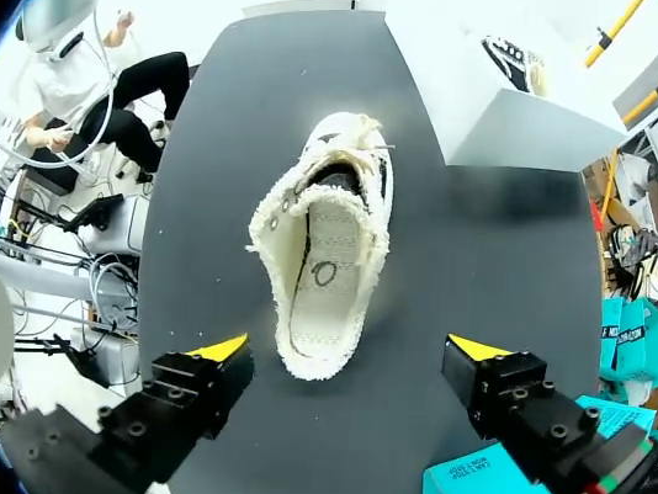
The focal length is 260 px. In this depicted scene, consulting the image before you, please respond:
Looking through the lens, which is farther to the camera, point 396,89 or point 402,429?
point 396,89

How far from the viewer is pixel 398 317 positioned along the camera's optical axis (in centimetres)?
24.7

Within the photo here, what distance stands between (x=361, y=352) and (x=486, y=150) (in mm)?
262

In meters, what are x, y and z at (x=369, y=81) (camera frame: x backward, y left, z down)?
(-0.318, -0.053, -0.239)

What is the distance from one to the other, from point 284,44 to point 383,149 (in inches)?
12.41

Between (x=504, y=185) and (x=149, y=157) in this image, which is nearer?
(x=504, y=185)

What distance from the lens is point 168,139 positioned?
0.315 meters

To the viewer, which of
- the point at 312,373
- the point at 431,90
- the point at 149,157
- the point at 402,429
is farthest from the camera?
the point at 149,157

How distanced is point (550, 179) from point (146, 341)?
23.88 inches

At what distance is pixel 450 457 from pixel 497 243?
10.50 inches

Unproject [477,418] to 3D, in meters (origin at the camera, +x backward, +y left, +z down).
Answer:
(-0.065, -0.051, 0.061)

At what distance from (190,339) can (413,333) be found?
24.2 cm

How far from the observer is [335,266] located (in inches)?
9.87

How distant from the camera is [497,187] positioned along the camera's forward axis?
0.902 ft

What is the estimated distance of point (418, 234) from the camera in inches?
10.44

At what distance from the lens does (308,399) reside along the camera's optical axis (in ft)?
0.756

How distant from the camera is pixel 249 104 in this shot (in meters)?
0.318

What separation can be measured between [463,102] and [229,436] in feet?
1.444

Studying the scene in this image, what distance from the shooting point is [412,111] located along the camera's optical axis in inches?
11.91

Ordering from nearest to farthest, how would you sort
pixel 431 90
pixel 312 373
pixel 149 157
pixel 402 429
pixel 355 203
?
1. pixel 355 203
2. pixel 312 373
3. pixel 402 429
4. pixel 431 90
5. pixel 149 157

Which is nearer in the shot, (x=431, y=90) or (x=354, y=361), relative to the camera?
(x=354, y=361)

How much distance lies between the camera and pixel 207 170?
0.295 m

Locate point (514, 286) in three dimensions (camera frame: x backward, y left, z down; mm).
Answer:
(-247, -217, 46)
